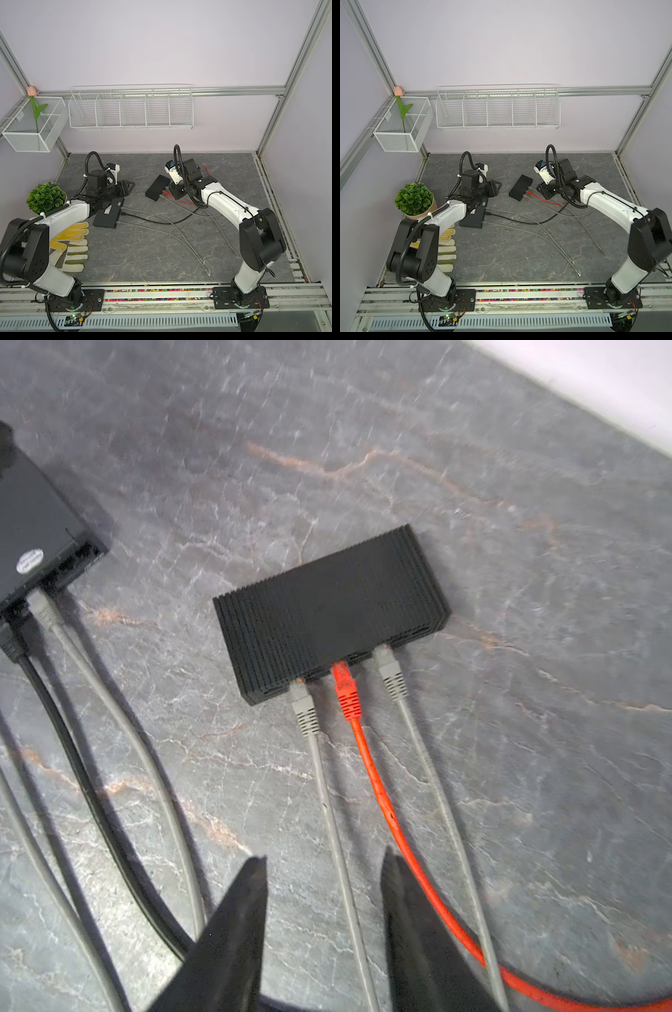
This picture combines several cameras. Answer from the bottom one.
gripper approach distance the small ribbed black switch @ (330, 618) = 0.162m
Euclidean distance to the red plug @ (347, 688) from fingertips = 0.145m
in-plane offset from the gripper axis to the small ribbed black switch @ (330, 618) = Right by 0.007m; up by 0.003m
